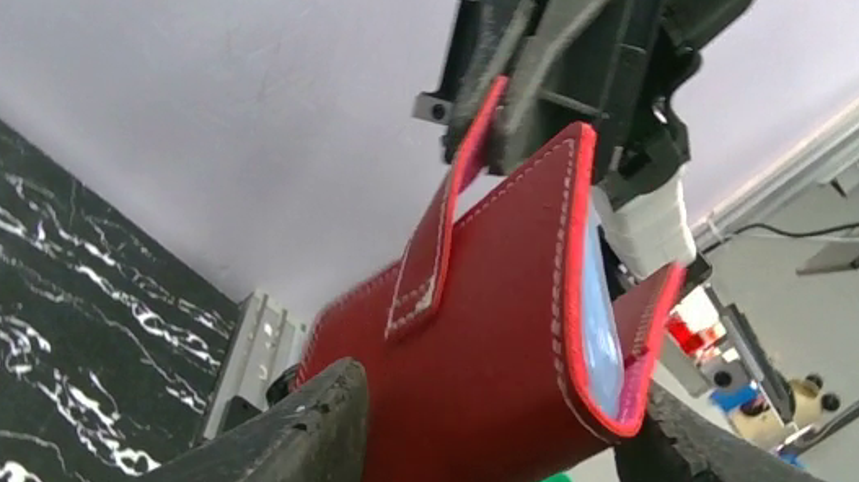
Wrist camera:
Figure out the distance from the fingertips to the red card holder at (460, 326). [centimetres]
1.8
